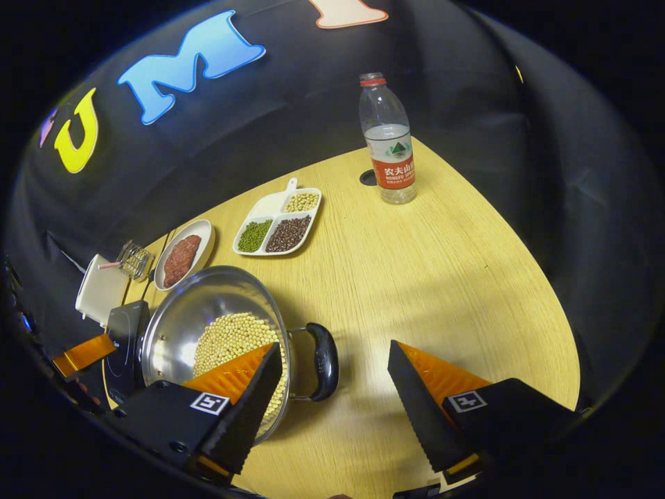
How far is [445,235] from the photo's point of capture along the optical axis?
0.258 m

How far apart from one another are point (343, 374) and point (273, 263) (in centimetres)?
21.6

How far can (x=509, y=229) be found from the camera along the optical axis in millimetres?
223

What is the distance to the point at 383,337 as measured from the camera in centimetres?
20.7

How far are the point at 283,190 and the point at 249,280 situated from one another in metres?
0.310

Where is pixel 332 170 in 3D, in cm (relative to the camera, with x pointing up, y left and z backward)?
(19.7, 0.0, -46.4)

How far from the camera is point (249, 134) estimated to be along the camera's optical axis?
0.433 meters

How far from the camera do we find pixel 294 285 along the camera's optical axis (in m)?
0.296

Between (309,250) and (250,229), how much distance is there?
15.4 cm

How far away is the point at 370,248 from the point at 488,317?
0.176m

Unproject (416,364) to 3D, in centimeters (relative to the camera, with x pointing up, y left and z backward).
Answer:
(-7.2, -4.7, -10.1)

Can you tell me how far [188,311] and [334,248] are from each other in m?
0.256

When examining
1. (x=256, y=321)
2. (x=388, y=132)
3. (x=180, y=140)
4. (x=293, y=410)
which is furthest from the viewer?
(x=180, y=140)

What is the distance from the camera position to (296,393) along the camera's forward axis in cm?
19.3

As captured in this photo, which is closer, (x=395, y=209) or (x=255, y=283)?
(x=255, y=283)

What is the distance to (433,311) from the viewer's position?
205mm

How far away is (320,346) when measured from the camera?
0.525 feet

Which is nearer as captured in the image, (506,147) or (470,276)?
(470,276)

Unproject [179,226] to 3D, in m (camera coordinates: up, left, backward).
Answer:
(0.087, 0.499, -0.599)

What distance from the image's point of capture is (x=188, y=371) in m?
0.244

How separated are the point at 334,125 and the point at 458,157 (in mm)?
360

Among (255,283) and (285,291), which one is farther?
(285,291)

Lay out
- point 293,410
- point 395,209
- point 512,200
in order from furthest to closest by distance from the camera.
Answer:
1. point 512,200
2. point 395,209
3. point 293,410
